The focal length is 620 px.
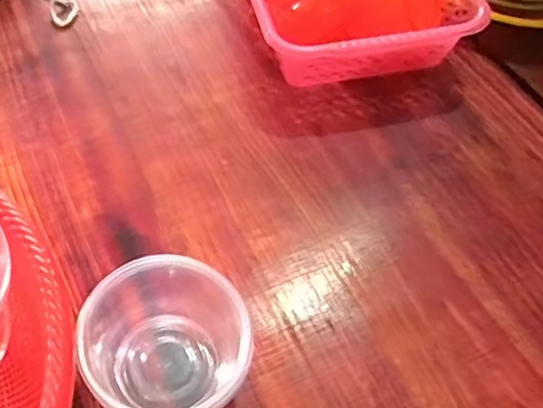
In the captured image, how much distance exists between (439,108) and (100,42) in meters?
0.361

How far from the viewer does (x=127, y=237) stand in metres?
0.527

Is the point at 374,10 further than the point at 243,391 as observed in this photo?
Yes

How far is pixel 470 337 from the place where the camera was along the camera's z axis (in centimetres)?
50.6

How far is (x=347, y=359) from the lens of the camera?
488mm

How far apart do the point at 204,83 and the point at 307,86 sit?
0.105 meters

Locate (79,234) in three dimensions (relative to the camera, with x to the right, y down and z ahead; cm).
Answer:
(-16.6, 2.7, 52.5)

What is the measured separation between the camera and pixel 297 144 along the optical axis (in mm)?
600

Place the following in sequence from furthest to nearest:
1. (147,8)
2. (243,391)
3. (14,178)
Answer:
(147,8)
(14,178)
(243,391)

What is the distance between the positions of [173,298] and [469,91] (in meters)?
0.370

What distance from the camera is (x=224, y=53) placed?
2.166ft

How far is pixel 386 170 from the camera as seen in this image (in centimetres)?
59.7

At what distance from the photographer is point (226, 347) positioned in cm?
47.3

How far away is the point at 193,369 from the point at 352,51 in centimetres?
31.8

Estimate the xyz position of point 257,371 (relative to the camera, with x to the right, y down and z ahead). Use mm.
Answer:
(-12, 125, 475)

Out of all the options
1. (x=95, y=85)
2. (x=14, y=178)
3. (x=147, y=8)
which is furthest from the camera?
(x=147, y=8)

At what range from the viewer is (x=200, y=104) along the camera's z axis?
621mm

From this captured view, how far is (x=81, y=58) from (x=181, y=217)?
233mm

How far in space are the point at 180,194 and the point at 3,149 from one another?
0.592ft

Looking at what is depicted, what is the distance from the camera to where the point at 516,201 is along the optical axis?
0.591 metres

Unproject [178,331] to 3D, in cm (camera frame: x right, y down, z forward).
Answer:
(-7.2, 9.8, 48.1)

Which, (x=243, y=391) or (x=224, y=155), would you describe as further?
(x=224, y=155)
